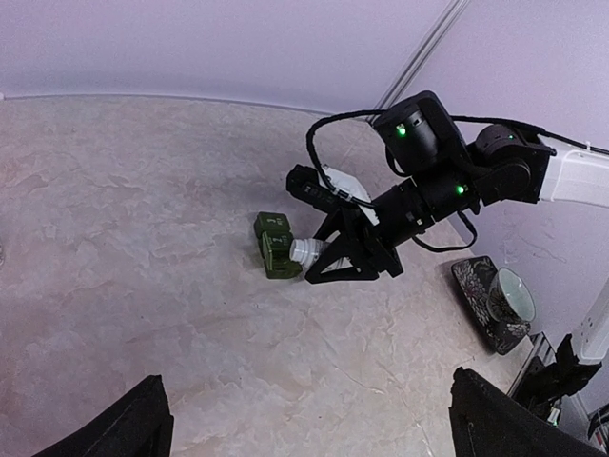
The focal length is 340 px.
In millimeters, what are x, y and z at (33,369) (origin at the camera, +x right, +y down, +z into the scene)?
(-230, 119, 201)

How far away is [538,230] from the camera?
642 mm

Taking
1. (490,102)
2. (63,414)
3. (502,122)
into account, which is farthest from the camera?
(490,102)

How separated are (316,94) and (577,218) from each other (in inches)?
26.38

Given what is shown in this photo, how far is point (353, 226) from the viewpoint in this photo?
334mm

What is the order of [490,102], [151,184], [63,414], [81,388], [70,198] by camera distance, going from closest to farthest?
[63,414] < [81,388] < [70,198] < [151,184] < [490,102]

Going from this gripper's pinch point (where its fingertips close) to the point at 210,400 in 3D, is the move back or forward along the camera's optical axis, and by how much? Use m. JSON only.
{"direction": "forward", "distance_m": 0.175}

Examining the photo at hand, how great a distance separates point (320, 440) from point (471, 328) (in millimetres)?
358

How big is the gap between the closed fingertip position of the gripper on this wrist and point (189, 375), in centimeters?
22.6

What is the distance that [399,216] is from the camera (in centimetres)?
33.3

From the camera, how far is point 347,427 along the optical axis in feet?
1.02

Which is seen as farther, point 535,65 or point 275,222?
point 535,65

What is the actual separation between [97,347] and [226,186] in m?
0.28

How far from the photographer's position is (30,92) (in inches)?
15.53

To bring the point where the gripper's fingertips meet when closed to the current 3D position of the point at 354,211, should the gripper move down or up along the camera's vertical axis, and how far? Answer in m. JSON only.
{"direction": "up", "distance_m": 0.067}

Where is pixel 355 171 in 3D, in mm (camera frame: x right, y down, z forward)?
(99, -113, 659)

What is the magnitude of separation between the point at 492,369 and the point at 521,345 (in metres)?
0.16

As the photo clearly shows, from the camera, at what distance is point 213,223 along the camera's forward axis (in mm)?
406

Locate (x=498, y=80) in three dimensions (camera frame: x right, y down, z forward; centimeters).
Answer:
(46.0, -35.4, 65.8)

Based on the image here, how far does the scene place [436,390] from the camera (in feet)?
1.29

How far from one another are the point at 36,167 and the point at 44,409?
28.5 centimetres

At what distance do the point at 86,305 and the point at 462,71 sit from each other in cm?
89.2

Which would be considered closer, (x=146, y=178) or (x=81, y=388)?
(x=81, y=388)

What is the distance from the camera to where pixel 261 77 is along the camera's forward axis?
2.121ft

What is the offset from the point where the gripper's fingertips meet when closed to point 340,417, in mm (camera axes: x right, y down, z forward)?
(35, 148, 221)

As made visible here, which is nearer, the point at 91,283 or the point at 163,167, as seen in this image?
the point at 91,283

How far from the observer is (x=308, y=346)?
357 millimetres
